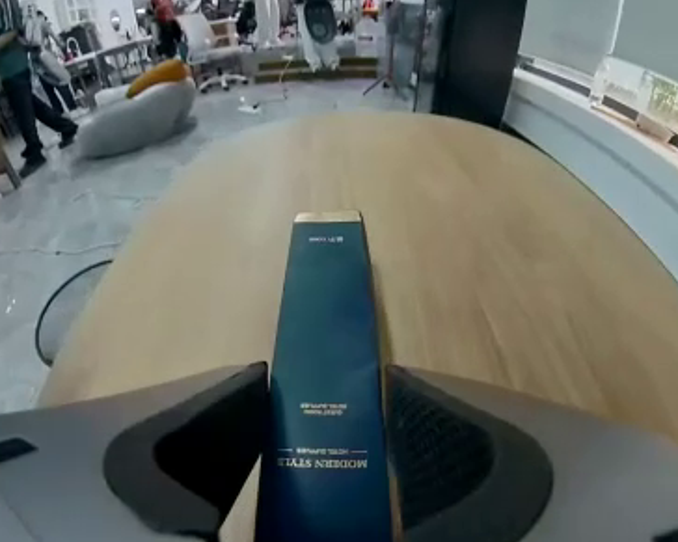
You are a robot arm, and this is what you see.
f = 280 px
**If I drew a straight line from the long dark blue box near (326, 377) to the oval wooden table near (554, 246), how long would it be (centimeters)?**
21.8

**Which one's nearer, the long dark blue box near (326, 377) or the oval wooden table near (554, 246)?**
long dark blue box

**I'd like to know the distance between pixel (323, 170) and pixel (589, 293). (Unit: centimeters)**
26.8

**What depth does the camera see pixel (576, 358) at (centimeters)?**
14.0

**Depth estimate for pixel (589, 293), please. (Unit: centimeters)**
17.1

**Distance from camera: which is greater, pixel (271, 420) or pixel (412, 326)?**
pixel (412, 326)

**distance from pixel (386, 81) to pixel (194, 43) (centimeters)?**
203.2

